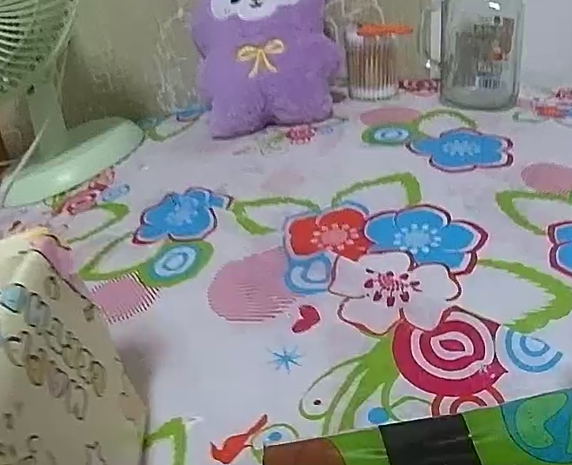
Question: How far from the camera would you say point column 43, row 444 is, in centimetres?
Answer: 13.3 centimetres

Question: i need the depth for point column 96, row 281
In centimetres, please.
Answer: 33.5 centimetres

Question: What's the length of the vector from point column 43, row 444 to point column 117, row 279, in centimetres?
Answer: 20.2 centimetres

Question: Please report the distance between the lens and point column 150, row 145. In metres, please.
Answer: 0.550 metres

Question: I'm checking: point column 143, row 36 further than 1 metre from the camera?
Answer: no

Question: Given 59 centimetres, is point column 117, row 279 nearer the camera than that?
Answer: yes

